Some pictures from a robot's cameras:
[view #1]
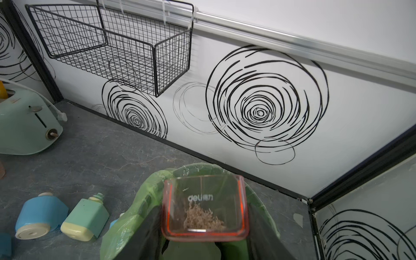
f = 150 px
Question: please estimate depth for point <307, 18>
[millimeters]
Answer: 279 mm

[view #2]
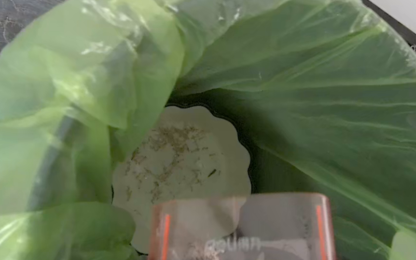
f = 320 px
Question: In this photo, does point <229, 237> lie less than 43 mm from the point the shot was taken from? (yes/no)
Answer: No

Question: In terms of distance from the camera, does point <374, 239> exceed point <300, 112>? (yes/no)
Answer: No

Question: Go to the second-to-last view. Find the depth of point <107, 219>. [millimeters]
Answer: 381 mm

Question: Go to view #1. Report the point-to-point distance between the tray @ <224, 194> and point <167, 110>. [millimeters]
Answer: 496 mm

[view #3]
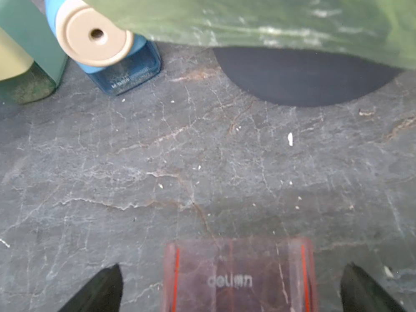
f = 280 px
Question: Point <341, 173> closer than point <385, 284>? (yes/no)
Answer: No

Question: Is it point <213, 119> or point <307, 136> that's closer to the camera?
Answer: Point <307, 136>

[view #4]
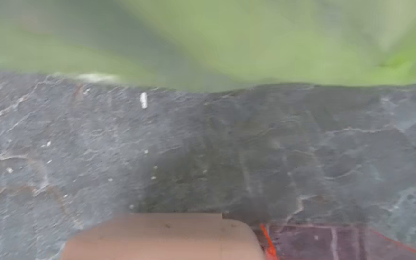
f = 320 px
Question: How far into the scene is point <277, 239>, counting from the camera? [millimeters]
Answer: 168 mm

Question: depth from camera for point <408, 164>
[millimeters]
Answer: 171 mm

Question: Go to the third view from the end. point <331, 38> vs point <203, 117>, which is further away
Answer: Point <203, 117>

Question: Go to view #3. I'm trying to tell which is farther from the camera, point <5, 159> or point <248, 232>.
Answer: Point <5, 159>

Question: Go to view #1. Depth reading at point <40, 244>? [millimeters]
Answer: 334 mm

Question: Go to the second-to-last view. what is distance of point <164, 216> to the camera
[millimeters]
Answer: 183 mm

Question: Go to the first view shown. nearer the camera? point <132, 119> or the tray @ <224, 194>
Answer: The tray @ <224, 194>

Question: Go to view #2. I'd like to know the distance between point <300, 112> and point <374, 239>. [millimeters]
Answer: 90 mm

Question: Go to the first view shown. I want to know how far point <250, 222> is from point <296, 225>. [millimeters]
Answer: 511 mm

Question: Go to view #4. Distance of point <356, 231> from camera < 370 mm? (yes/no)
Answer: Yes

